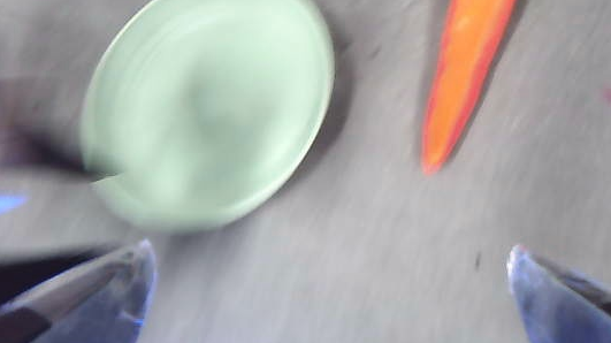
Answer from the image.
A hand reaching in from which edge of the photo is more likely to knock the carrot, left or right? right
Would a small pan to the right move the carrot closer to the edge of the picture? no
